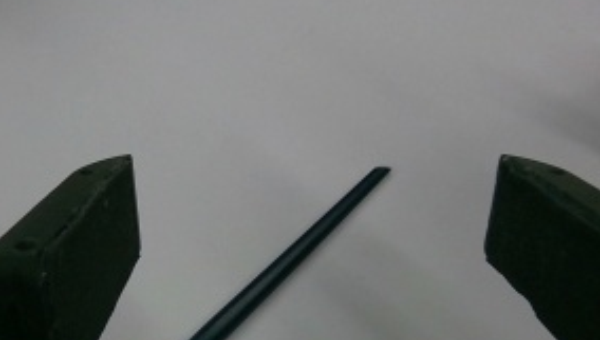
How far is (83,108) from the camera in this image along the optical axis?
0.686 ft

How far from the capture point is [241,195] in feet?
0.603

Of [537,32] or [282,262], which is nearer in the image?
[282,262]

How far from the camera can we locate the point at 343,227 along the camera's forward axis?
176 millimetres

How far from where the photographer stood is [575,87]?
212 mm

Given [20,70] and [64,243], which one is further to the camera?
[20,70]

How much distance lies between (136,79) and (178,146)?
4.9cm

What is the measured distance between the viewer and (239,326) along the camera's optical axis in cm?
15.7

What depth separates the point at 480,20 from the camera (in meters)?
0.237

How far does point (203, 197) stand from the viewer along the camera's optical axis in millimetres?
184

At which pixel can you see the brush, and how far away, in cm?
[279, 279], 16.4 cm

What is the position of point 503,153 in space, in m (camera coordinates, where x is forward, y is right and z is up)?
(0.193, 0.083, 0.007)

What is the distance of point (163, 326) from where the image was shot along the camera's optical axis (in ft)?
0.515

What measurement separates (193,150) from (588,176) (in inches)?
6.29

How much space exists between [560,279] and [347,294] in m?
0.087

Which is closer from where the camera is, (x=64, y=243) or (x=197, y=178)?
(x=64, y=243)

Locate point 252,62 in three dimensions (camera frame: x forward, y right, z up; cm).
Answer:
(22.4, -2.4, 5.3)

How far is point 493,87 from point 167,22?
16.7 cm
